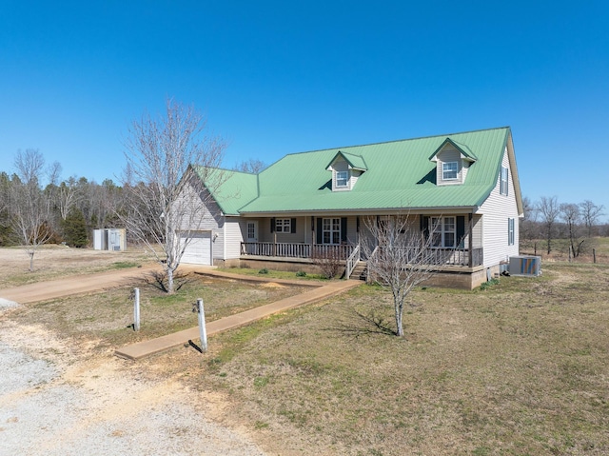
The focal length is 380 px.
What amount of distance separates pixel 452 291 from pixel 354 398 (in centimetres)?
1076

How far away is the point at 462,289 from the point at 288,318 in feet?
27.9

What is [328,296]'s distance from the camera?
1431 centimetres

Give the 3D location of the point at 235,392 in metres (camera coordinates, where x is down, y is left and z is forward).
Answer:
(2.69, 1.13, 6.23)

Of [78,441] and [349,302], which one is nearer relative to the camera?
[78,441]

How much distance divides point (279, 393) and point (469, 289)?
11949 mm

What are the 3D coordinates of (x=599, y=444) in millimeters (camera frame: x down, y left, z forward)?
(2648, -3622, 4676)

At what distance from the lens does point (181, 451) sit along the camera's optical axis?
4.58 metres

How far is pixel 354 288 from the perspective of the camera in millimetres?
15945

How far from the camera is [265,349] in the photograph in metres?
8.25

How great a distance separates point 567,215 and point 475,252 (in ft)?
116

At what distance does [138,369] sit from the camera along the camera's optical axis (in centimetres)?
733

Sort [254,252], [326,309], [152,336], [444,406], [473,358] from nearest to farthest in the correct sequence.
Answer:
[444,406], [473,358], [152,336], [326,309], [254,252]

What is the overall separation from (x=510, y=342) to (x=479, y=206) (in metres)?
8.45

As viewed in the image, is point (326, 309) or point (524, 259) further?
point (524, 259)

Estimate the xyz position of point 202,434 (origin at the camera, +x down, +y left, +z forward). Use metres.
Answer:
(2.69, 1.33, 4.98)

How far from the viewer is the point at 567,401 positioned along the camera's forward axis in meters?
5.79

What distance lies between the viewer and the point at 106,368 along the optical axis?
743cm

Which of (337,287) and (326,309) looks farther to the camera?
(337,287)

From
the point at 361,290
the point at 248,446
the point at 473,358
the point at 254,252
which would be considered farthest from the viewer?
the point at 254,252

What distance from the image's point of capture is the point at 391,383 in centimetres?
652

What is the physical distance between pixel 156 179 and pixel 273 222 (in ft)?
34.2

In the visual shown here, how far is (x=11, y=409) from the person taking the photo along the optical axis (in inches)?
227
